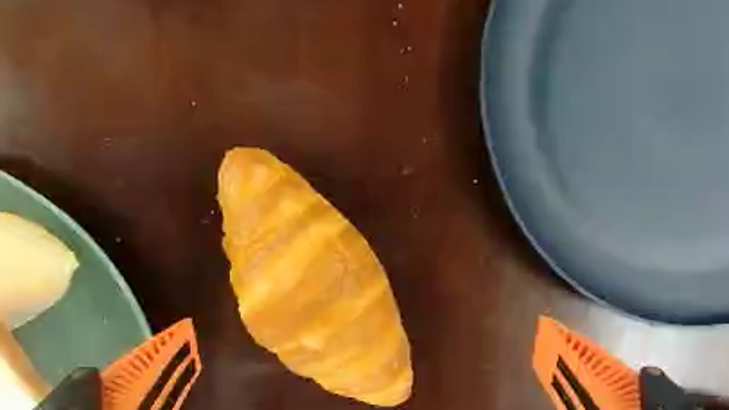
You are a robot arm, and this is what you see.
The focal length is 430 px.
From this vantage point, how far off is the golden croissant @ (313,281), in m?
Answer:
0.181 m
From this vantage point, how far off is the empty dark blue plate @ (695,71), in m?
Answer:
0.231 m
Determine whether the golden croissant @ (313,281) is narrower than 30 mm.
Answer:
no
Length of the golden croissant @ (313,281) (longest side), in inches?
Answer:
4.8 in
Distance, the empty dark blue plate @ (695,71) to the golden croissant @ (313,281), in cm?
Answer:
23.6 cm
